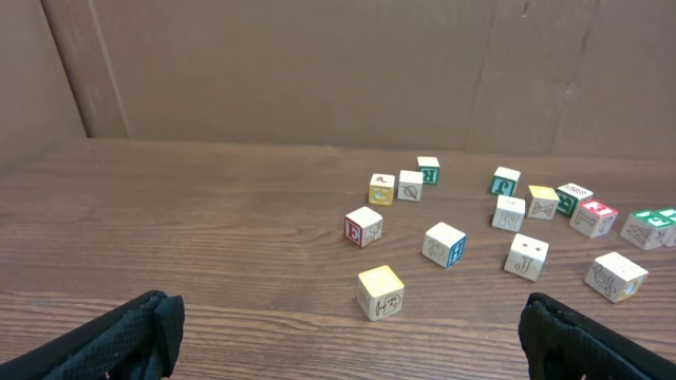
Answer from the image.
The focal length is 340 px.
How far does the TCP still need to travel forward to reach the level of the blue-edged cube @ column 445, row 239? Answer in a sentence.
The blue-edged cube @ column 445, row 239 lies ahead of the gripper tips, along the gripper axis, by 0.215 m.

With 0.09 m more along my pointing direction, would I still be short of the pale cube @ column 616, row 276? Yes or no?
yes

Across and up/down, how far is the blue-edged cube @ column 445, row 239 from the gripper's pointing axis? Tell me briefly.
Go 0.106 m to the right and 0.121 m down.

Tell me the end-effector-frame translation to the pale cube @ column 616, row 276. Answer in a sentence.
You'd move 0.248 m to the right, 0.129 m down and 0.168 m forward.

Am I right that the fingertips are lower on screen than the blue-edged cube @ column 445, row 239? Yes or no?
Yes.

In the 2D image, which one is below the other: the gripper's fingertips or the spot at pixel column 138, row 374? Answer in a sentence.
The spot at pixel column 138, row 374 appears below the gripper's fingertips in the 2D image.

